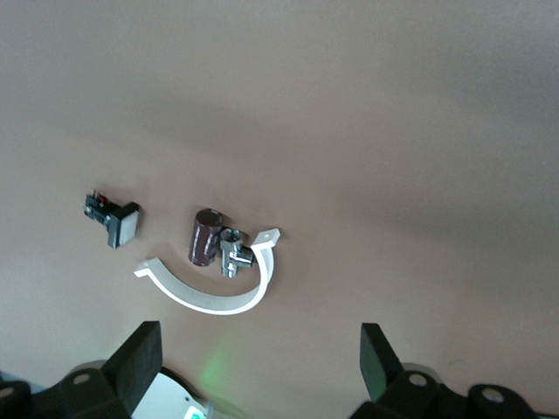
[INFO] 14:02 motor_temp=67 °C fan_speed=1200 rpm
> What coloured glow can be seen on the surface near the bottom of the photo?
There is a faint green glow on the surface near the bottom.
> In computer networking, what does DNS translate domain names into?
IP addresses
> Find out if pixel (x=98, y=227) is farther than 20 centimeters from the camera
Yes.
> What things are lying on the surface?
A dark brown cylinder, a shiny metal fitting, a curved white piece, and a small black and pale grey part
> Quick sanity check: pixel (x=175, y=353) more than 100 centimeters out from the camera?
No.
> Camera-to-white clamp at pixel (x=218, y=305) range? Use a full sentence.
The distance between the lens and the white clamp at pixel (x=218, y=305) is 42.5 centimeters.
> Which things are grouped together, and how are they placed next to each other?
The brown cylinder is next to the metal fitting, inside the white curve
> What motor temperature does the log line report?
The log line reports a motor temperature of 67 °C.
